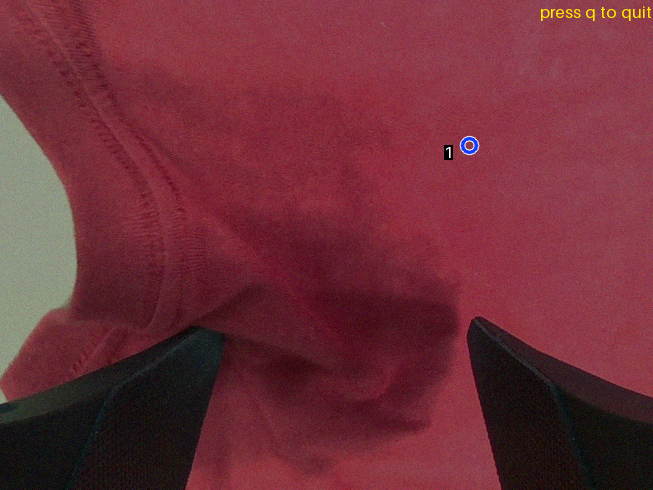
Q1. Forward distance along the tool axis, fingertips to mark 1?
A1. About 4.6 cm

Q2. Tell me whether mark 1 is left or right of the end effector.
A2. Right

